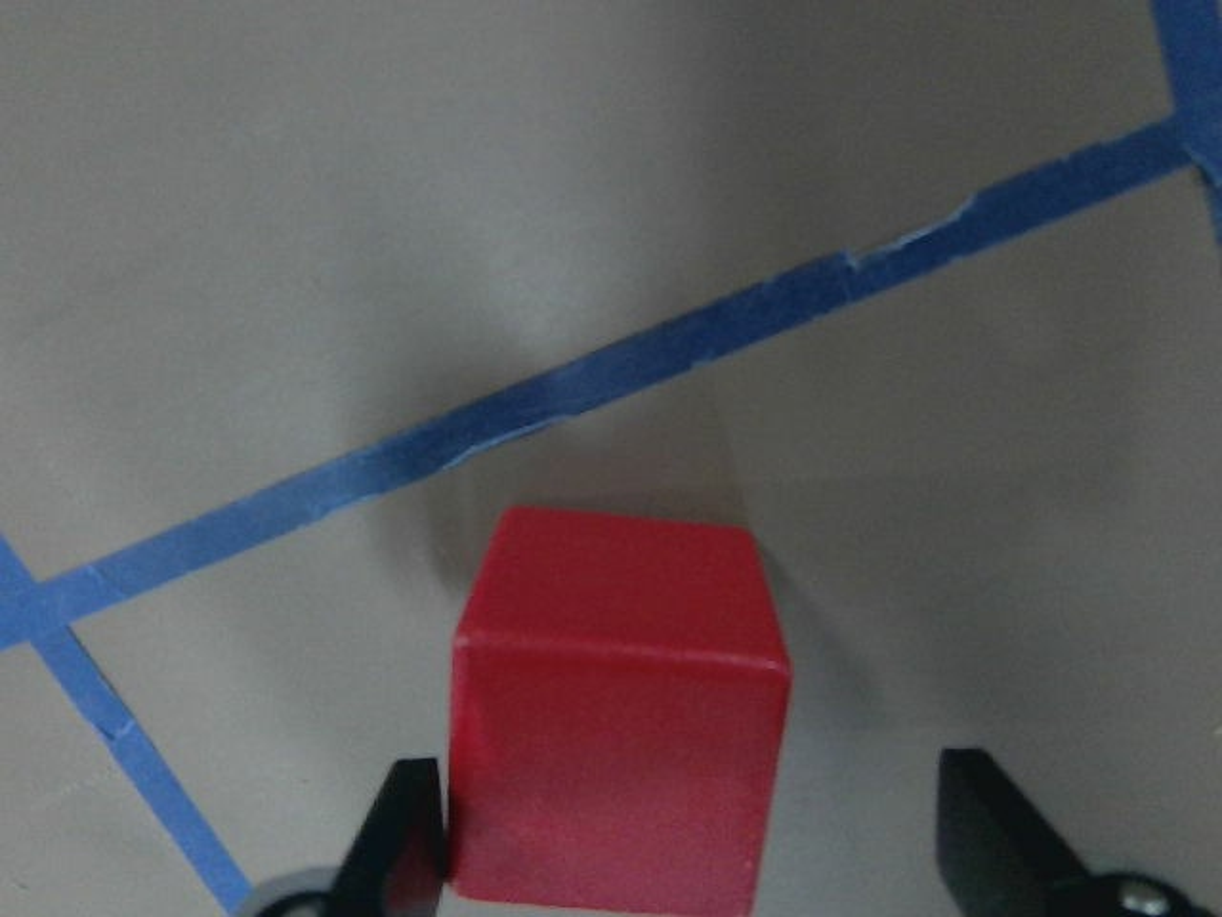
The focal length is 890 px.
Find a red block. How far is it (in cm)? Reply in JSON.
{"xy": [621, 663], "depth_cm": 12.8}
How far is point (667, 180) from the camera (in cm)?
15.0
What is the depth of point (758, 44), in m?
0.143
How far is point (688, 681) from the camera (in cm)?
12.8
